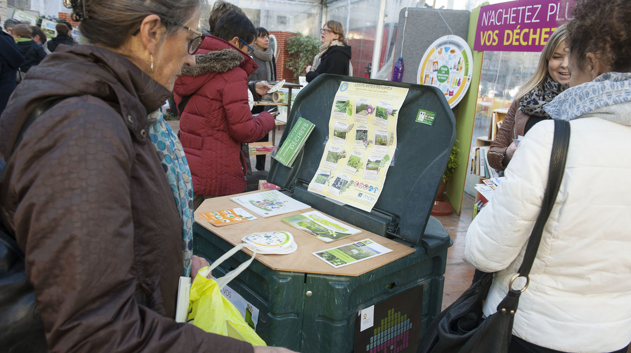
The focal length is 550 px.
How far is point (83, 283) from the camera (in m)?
0.980
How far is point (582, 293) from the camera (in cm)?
143.6
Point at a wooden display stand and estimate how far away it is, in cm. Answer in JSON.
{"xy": [301, 240], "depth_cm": 187.7}
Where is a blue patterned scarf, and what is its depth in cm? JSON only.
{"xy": [176, 178], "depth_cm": 134.7}
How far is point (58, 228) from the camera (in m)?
0.967
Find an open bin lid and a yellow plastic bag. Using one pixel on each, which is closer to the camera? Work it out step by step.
Open bin lid: at (402, 170), depth ≈ 199.1 cm
Yellow plastic bag: at (218, 304), depth ≈ 128.9 cm
Depths: 128.9 < 199.1
Answer: yellow plastic bag
